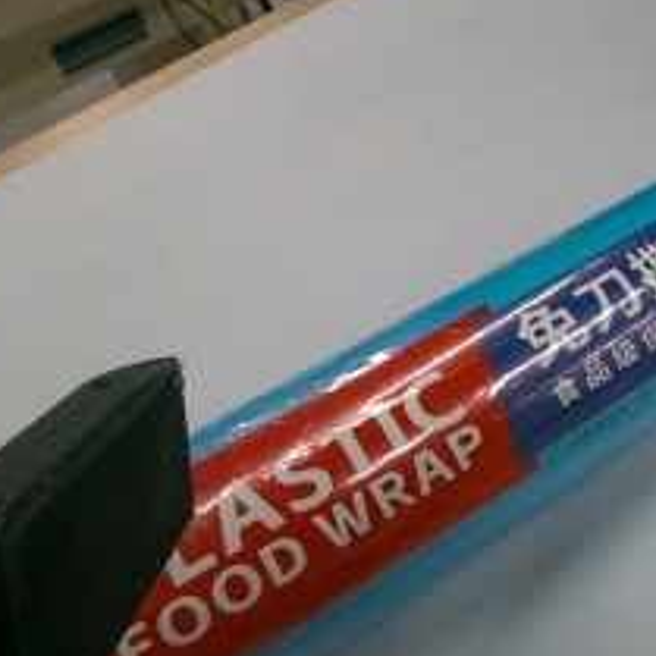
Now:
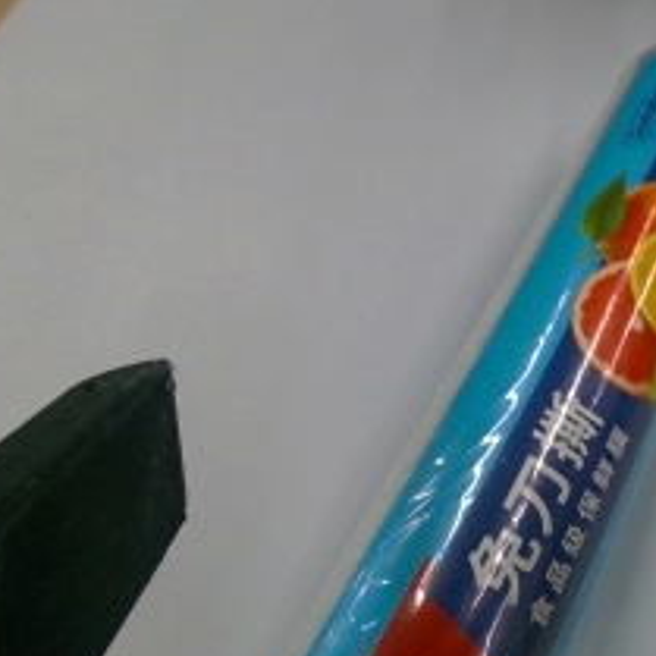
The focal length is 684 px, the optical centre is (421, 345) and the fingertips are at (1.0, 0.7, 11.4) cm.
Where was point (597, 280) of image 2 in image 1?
out of view
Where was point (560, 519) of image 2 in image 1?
[619, 326]
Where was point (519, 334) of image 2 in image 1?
[652, 194]
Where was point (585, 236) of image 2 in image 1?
out of view
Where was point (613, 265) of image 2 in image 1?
out of view
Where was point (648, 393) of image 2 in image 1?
out of view
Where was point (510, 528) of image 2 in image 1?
[569, 309]
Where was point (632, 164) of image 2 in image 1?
out of view
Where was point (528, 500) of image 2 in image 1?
[596, 297]
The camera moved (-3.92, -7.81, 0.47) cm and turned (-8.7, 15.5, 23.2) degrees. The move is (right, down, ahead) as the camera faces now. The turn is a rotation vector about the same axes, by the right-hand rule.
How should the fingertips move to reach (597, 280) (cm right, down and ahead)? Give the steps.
Match in image 1: out of view, so can't triangulate
Depth by eye ≈ 18.4 cm
Right of the camera = (x − centre x) × depth / focal length = (597 − 421) × 18.4 / 684 = 4.7 cm
Down from the camera = (y − centre y) × depth / focal length = (280 − 345) × 18.4 / 684 = -1.7 cm
Offset = (right, down, depth) − fingertips = (4.7, -1.7, 18.4) − (1.0, 0.7, 11.4) = (3.7, -2.4, 7.0) cm
Between the fingers? no
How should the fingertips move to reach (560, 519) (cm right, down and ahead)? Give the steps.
Match in image 1: (619, 326)
Lens distortion: small
Without the rotation = (619, 326) rotated by (8.7, -15.5, -23.2) degrees = (392, 186)
Disparity in y = 186 − 519 = -333 px
Pixels from centre = 186 − 345 = -159 px
Depth = (focal length × move down − pixels from centre × move ahead) / disparity = (684 × (-7.81) − (-159) × 0.47) / (-333) = (-5342.04 − (-74.73)) / (-333) = -5267.31 / (-333) = 15.8 cm
Right of the camera = (x − centre x) × depth / focal length = (560 − 421) × 15.8 / 684 = 3.2 cm
Down from the camera = (y − centre y) × depth / focal length = (519 − 345) × 15.8 / 684 = 4.0 cm
Offset = (right, down, depth) − fingertips = (3.2, 4.0, 15.8) − (1.0, 0.7, 11.4) = (2.2, 3.3, 4.4) cm
Between the fingers? no
